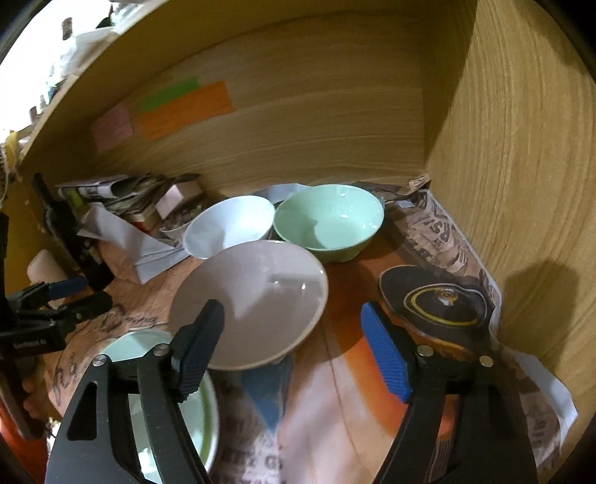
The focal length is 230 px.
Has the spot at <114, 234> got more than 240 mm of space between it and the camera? yes
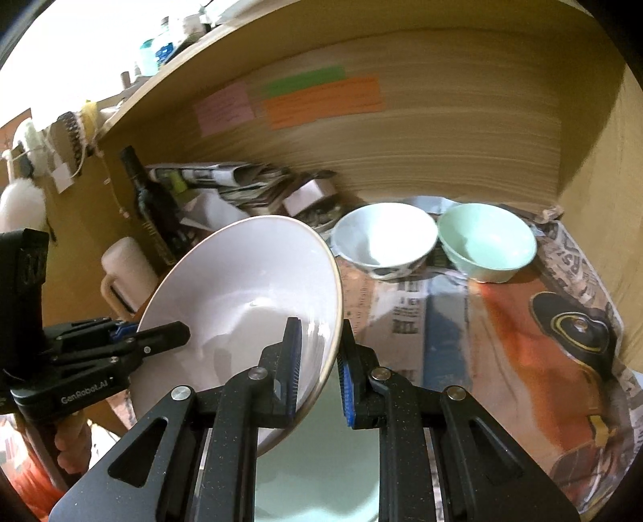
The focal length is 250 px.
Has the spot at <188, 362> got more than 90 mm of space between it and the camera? yes
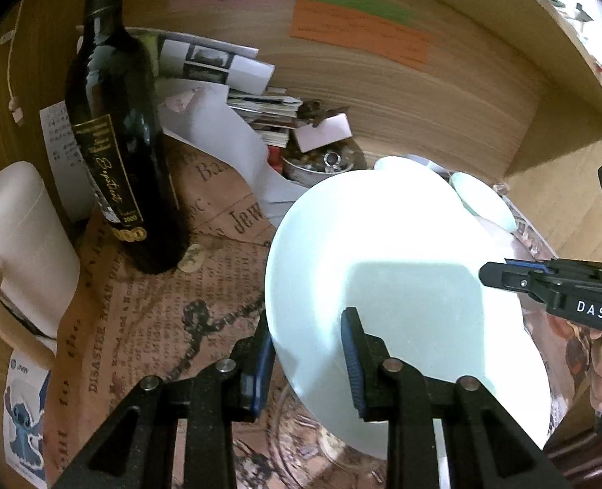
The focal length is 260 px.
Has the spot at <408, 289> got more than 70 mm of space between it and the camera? yes
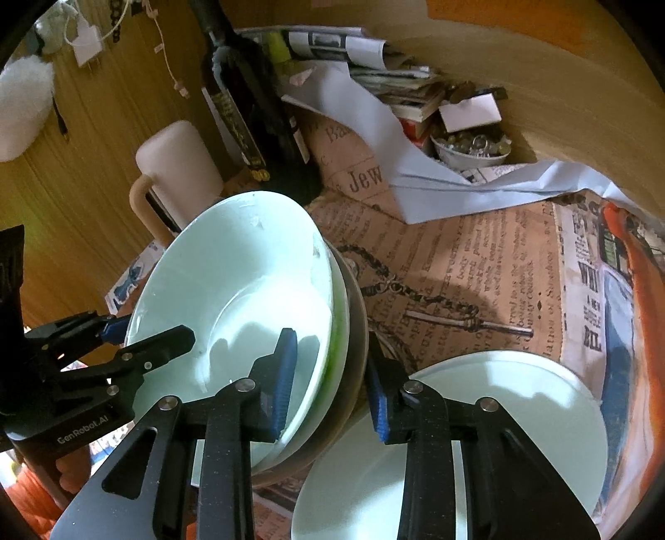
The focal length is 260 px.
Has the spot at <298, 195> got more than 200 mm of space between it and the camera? yes
